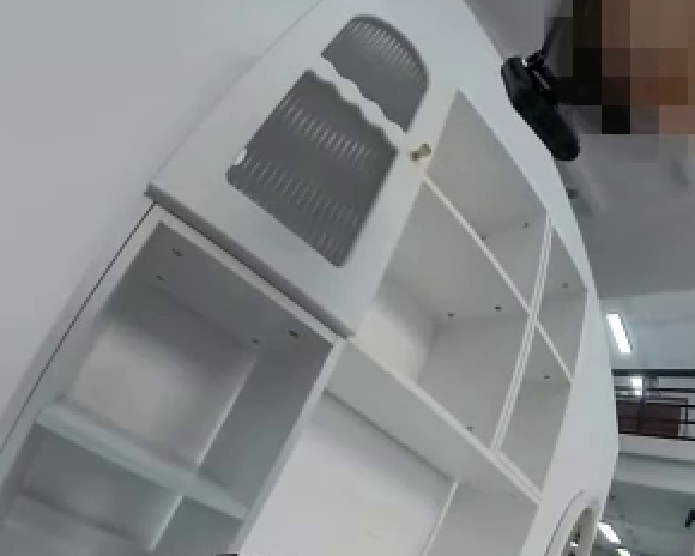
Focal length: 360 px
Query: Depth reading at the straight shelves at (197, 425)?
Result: It's roughly 524 mm from the lens.
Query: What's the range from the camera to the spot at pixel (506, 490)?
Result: Roughly 734 mm.
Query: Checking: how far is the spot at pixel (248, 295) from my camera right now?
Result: That's 428 mm.
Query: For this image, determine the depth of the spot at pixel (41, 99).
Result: 499 mm or so.
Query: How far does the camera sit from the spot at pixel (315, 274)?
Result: Roughly 430 mm.
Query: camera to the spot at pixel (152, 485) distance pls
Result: About 446 mm.
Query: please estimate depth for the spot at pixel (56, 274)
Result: The camera is 448 mm from the spot at pixel (56, 274).
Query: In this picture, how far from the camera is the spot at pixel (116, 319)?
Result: I'd say 491 mm.
